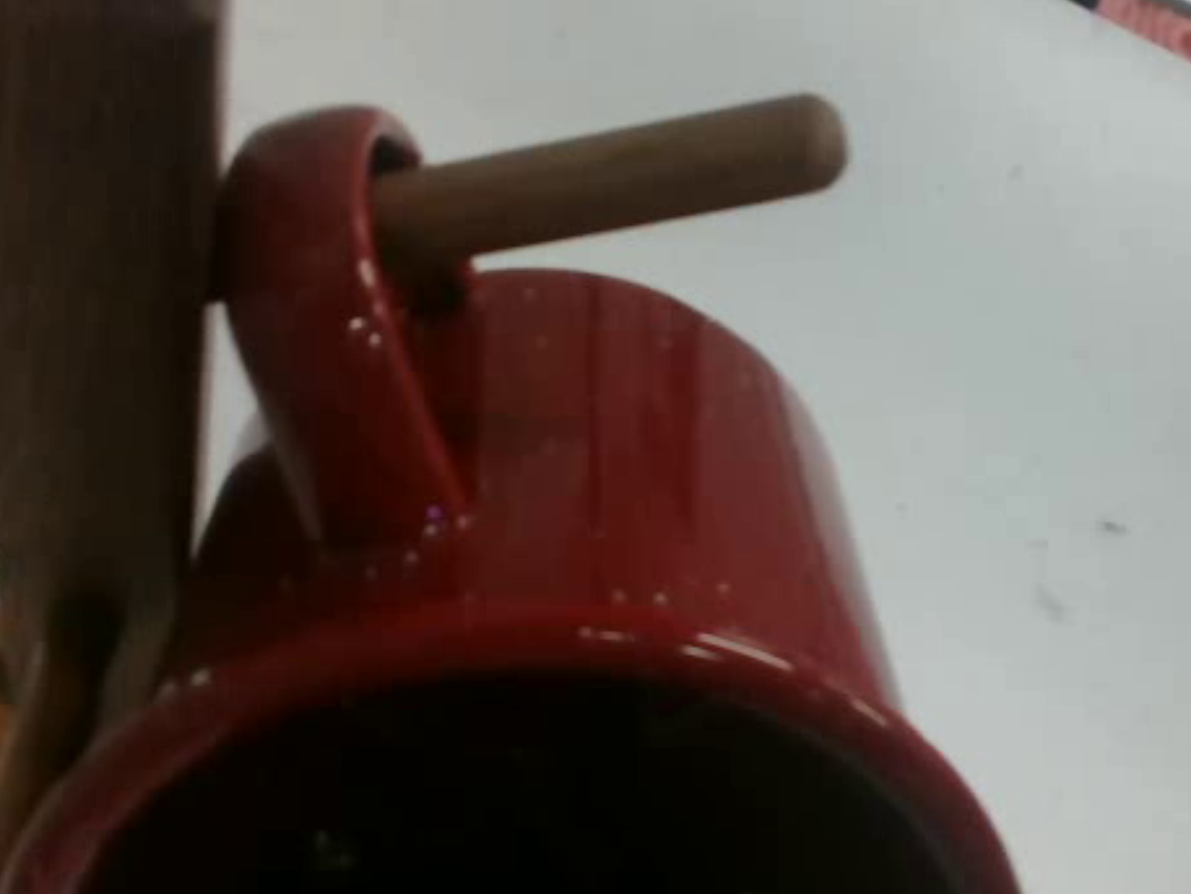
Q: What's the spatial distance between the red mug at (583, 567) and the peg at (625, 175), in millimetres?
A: 35 millimetres
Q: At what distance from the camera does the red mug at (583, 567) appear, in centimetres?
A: 14.1 centimetres
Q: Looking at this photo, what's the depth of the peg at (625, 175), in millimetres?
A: 137 millimetres
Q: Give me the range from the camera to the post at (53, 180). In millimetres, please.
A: 126 millimetres
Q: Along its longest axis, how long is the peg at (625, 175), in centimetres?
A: 4.4 centimetres
